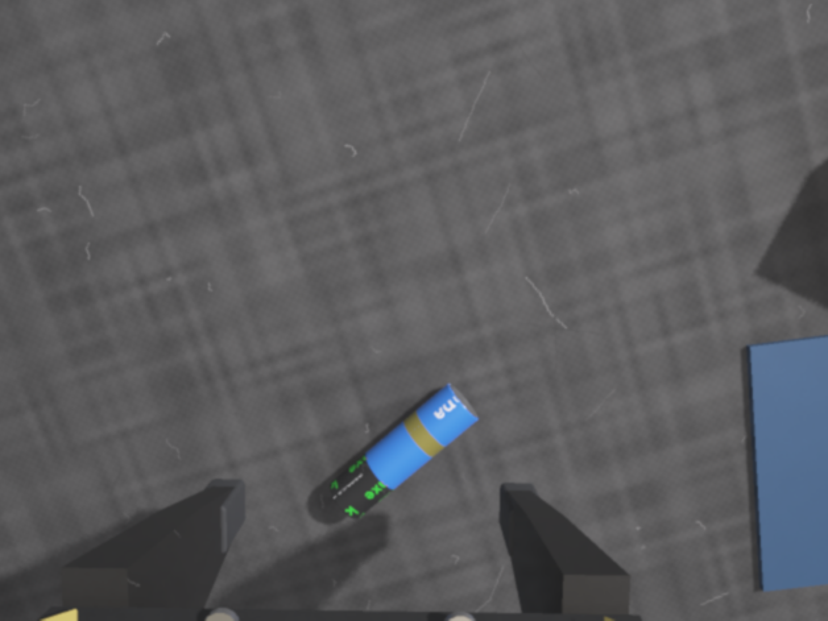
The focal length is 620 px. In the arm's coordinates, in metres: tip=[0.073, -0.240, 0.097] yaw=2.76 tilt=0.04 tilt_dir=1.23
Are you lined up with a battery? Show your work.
Battery: pixel (402, 451)
Spot straight below the gripper: (380, 447)
Gap right in the picture ≈ 0.007 m
Gap up in the picture ≈ 0.001 m
Picture right, in the arm's axes = (cos(yaw), sin(yaw)) = (cos(2.76), sin(2.76)) = (-0.928, 0.372)
Picture up, in the arm's axes = (-sin(yaw), cos(yaw)) = (-0.372, -0.928)
Move = gap right · picture right + gap up · picture up = 0.007 · (-0.928, 0.372) + 0.001 · (-0.372, -0.928) = (-0.007, 0.002) m
Goal = tip + move = (0.073, -0.240) + (-0.007, 0.002) = (0.066, -0.238) m
Length of the move = √((-0.007)² + 0.002²) = 0.007 m
Lined up (within 0.02 m)? 0.007 < 0.02, so yes
